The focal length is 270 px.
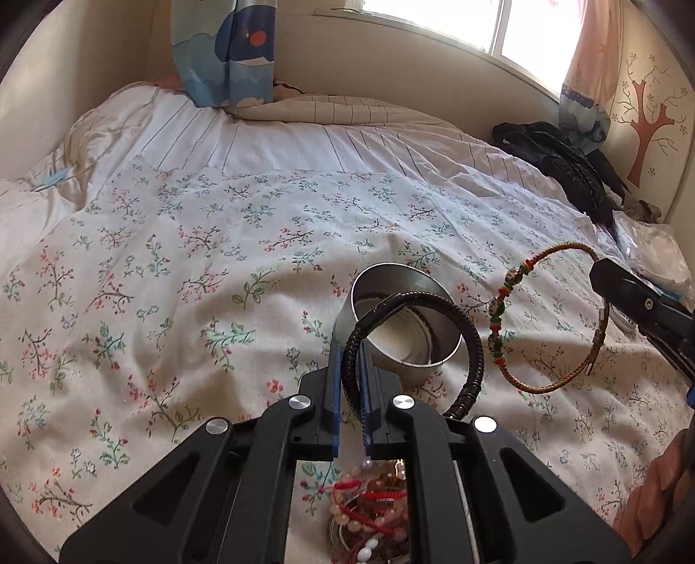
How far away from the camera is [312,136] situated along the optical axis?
1.938 feet

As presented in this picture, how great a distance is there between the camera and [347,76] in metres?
0.747

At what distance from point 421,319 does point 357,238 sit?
0.122 m

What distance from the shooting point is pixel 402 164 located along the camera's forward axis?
56.7 centimetres

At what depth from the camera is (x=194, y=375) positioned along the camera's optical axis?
17.0cm

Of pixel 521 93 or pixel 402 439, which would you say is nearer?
pixel 402 439

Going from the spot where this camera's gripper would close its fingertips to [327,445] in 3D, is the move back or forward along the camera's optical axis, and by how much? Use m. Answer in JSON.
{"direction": "back", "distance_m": 0.065}

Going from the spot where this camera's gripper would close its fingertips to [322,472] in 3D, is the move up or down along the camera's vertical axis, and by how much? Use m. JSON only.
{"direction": "down", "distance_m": 0.087}

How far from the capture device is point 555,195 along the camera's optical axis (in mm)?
621

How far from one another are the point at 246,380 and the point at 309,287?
10.4cm

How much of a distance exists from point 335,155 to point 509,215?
15.73 inches

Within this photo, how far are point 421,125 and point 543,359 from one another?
0.753 meters

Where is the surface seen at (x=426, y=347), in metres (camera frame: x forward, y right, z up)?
(0.224, 0.071, -0.057)

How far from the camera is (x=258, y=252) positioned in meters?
0.267

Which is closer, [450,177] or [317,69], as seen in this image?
[450,177]

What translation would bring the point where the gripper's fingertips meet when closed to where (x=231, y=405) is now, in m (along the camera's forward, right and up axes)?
(0.026, -0.077, -0.049)

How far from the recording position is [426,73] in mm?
750

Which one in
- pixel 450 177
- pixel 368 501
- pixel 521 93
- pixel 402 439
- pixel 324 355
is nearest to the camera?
pixel 402 439

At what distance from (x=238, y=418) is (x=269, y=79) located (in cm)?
86.8

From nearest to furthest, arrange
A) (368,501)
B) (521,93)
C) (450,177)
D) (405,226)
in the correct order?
(368,501) → (405,226) → (450,177) → (521,93)

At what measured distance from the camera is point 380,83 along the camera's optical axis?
2.533 feet

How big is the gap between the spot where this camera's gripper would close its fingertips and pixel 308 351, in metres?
0.077

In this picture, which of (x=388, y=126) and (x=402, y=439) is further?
(x=388, y=126)

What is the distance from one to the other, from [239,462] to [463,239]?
0.357 m

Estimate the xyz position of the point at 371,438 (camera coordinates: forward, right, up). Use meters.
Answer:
(0.067, 0.007, -0.044)

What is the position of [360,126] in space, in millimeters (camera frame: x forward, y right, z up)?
(680, 45, 452)

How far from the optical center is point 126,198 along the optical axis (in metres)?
0.315
